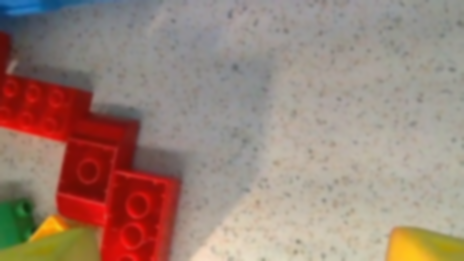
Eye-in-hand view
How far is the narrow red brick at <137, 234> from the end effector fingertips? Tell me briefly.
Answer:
Something like 13.4 cm.
